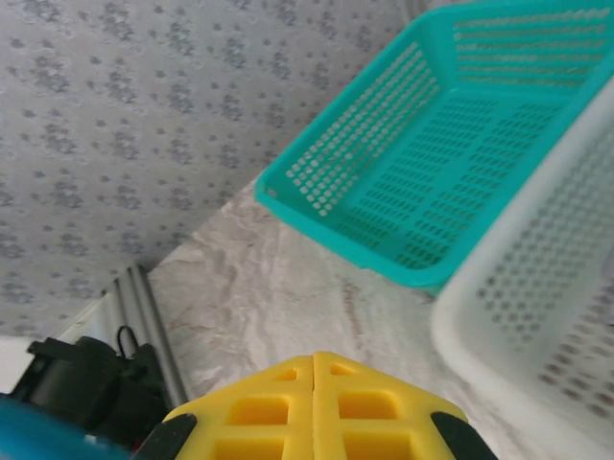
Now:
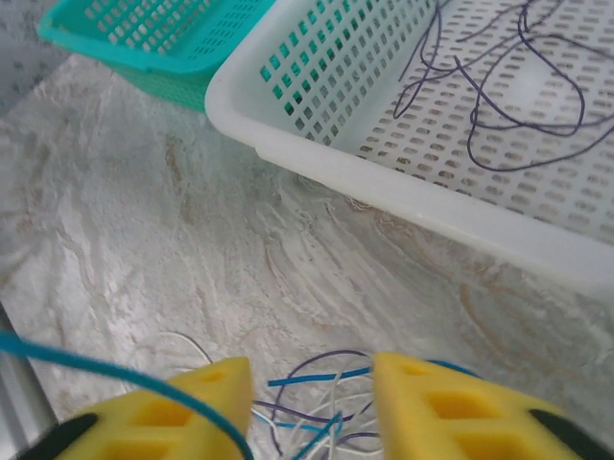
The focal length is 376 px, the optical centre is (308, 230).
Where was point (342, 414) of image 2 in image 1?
out of view
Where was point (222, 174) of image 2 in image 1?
[402, 337]
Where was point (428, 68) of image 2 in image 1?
out of view
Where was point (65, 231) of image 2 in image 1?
[252, 360]
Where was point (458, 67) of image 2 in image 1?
out of view
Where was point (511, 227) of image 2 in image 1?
out of view
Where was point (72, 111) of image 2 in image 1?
[255, 236]
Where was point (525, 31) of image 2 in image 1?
out of view
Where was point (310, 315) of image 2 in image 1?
out of view
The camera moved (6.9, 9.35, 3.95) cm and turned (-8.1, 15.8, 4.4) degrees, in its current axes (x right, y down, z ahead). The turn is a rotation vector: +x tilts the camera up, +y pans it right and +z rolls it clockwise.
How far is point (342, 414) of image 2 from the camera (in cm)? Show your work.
Match in image 1: out of view, so can't triangulate
Estimated depth ≈ 20.8 cm
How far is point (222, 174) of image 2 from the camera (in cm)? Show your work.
Match in image 1: (402, 337)
Lens distortion: small
Without the rotation = (402, 337) rotated by (8.1, -15.8, -4.4) degrees = (301, 276)
Shift in y = 276 - 174 = 102 px
Pixels from centre = 276 - 230 = 46 px
Depth = (focal length * move down - pixels from centre * move ahead) / shift = (376 * 9.35 - 46 * 3.95) / 102 = (3515.6 - 181.7) / 102 = 3333.9 / 102 = 32.7 cm
